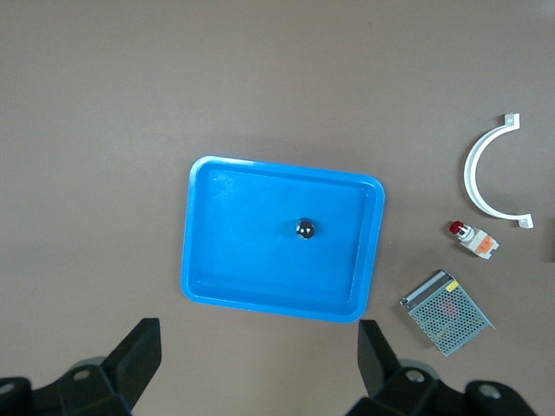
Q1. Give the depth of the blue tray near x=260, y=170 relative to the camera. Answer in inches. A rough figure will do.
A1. 23

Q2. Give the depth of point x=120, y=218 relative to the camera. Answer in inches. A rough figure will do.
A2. 24

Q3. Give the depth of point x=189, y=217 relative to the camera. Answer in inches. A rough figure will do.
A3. 23

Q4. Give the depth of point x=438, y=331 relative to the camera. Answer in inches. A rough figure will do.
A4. 23

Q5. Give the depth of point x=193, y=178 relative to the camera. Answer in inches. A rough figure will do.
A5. 23

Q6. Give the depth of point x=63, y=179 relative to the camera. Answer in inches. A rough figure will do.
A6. 24

